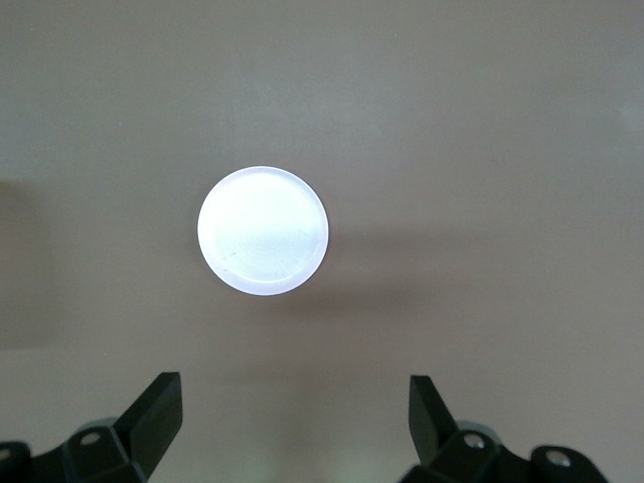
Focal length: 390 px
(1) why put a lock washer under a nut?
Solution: It helps keep the nut from working loose under vibration.
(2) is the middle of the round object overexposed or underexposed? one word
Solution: Overexposed
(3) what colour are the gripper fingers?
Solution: Black
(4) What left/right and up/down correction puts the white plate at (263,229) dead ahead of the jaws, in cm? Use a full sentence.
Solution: In the plane perpendicular to the gripper's axis, the tool must move to align with the white plate at (263,229) by 7.3 cm left and 3.3 cm up.
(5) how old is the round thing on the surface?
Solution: Can't tell its age from a photo.
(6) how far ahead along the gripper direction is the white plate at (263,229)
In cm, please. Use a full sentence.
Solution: Along the tool axis, the white plate at (263,229) sits beyond the tool tip by 40.1 cm.
